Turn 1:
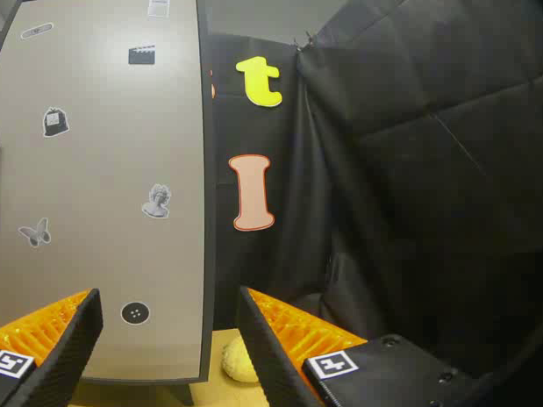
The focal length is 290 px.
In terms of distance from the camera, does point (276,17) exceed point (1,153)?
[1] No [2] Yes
[2]
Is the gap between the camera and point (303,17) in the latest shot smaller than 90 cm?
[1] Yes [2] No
[2]
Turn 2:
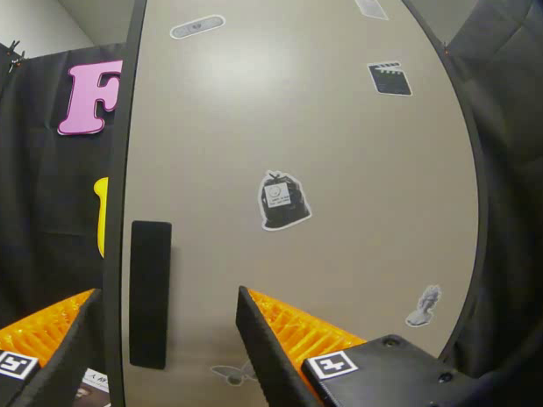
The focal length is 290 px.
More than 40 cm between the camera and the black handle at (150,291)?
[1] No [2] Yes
[1]
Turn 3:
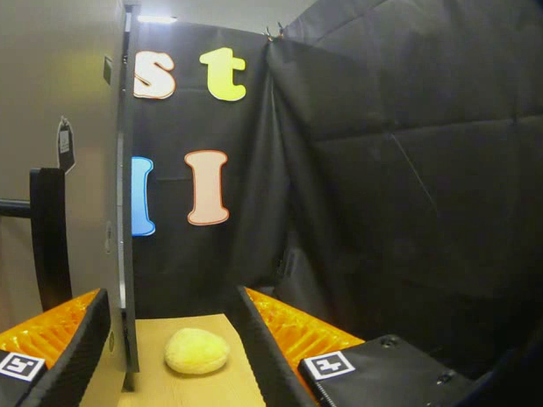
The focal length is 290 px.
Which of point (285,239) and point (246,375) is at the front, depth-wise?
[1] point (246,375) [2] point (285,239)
[1]
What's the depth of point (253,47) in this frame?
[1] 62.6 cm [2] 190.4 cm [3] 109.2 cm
[3]
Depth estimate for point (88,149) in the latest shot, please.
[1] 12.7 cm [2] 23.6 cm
[2]
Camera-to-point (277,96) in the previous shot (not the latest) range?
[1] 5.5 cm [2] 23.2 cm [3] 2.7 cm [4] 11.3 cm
[2]
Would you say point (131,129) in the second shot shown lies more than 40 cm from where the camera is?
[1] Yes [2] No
[2]
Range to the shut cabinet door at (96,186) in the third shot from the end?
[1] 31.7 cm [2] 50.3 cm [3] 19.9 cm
[1]
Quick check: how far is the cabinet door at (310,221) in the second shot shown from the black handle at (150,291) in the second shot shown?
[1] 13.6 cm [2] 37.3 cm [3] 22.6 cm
[1]
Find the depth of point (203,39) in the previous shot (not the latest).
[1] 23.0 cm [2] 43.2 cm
[1]
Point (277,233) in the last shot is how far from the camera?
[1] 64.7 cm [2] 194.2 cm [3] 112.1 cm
[3]
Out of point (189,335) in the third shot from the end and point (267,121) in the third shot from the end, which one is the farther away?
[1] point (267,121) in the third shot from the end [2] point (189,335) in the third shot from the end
[1]
